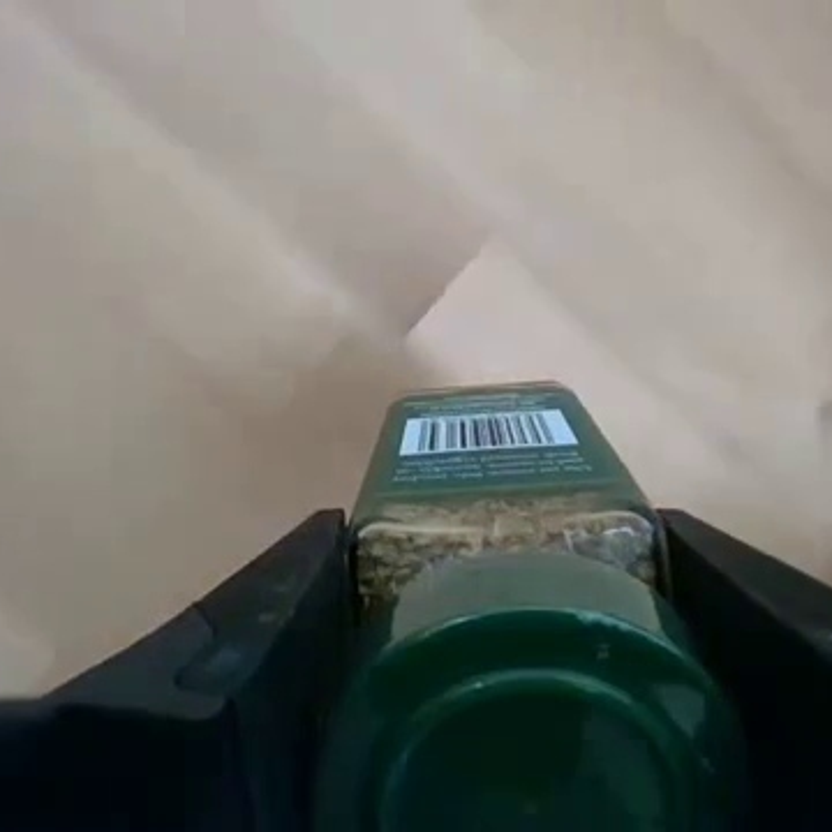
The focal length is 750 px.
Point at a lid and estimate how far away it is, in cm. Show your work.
Location: (532, 717)
Edges: (347, 693), (717, 693)
Apparent size = 717 - 347 = 370 px
Actual size ≈ 3.5 cm
Depth = focal length × actual size / apparent size = 750 × 3.5 / 370 = 7.1 cm
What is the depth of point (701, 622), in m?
0.092
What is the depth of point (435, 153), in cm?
23.7
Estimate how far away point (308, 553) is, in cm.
8.5
